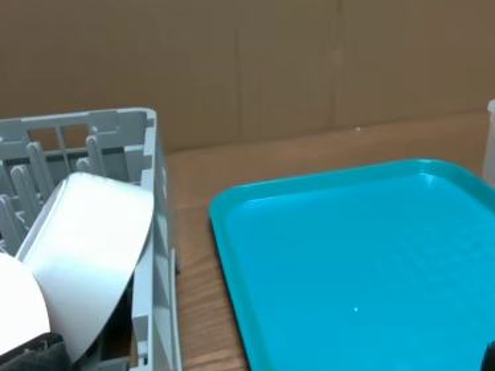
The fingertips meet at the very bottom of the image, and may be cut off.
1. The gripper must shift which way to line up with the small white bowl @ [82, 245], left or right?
Left.
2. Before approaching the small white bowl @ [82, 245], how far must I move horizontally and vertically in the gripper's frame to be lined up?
Left: 10.0 centimeters and down: 4.4 centimeters.
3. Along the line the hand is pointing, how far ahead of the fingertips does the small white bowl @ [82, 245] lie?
About 11.9 centimeters.
